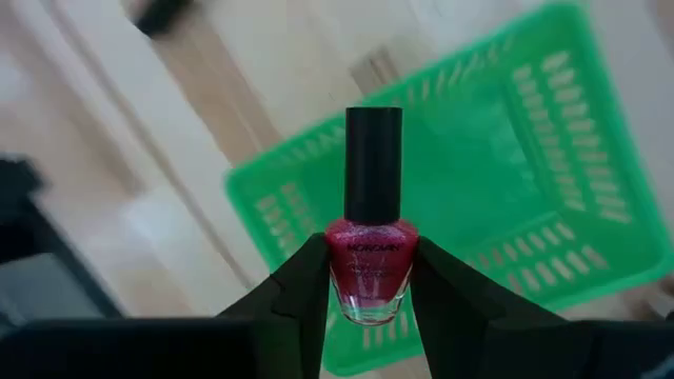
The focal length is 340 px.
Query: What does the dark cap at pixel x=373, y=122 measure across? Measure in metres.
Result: 0.014
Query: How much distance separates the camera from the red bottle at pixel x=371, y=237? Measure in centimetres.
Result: 8.7
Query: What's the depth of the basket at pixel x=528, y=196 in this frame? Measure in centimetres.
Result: 18.5
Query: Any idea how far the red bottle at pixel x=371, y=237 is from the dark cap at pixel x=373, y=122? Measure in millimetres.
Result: 29
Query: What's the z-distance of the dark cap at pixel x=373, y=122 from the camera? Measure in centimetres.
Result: 8.4
